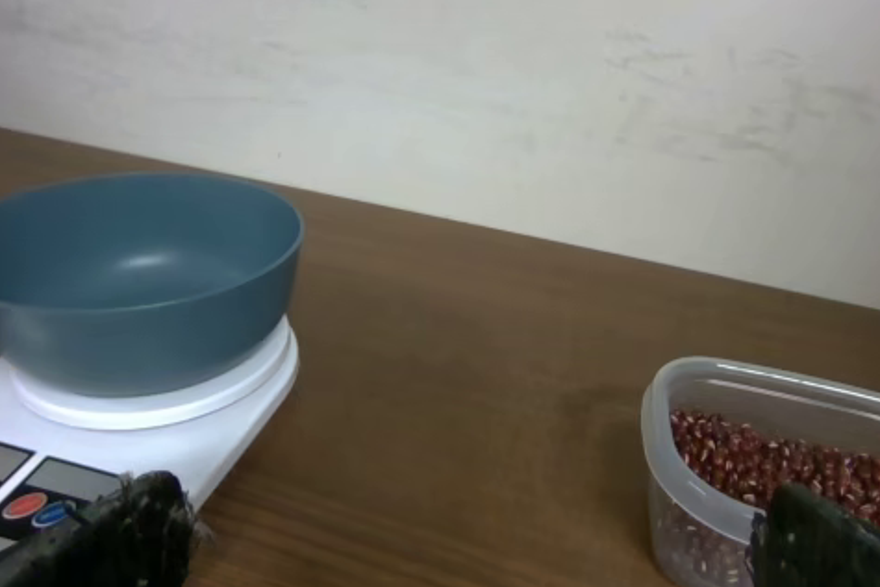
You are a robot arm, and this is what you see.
Compared with the jaws, the scale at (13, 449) is off to the left.
The TCP must translate sideways to align with the bowl at (117, 273), by 23.0 cm to the left.
The range from the camera to the bowl at (117, 273) is 37.6 cm.
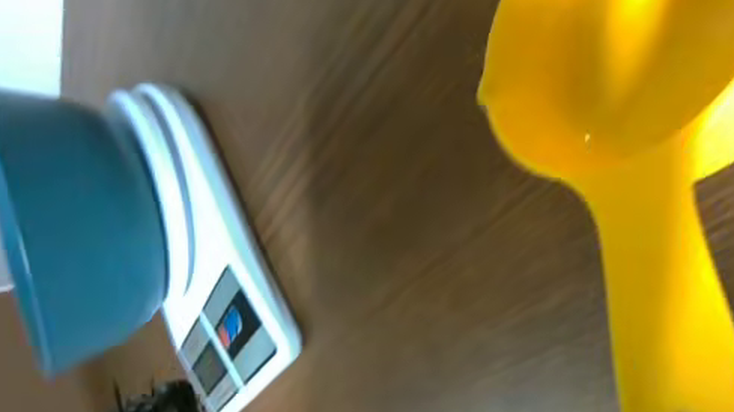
Compared with the jaws, the scale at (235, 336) is off to the left.
The TCP must translate sideways to align with the yellow scoop, by 5.1 cm to the right.
The range from the camera to the scale is 29.0 cm.
